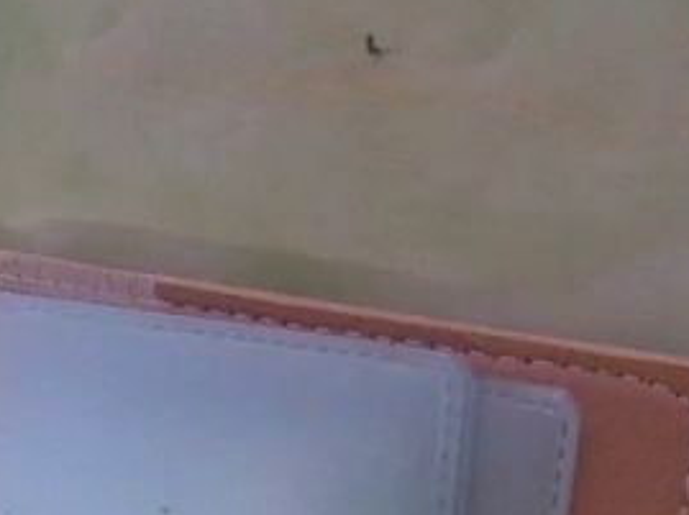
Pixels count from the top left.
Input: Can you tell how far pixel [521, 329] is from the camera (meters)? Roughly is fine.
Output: approx. 0.09 meters
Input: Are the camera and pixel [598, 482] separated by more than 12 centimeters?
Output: nope
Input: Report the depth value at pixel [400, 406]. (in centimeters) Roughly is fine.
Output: approx. 9 centimeters
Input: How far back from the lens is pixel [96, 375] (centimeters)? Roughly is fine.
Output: approx. 10 centimeters
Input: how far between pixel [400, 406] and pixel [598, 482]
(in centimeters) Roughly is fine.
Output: approx. 2 centimeters
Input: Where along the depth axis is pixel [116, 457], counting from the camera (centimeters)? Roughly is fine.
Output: approx. 10 centimeters
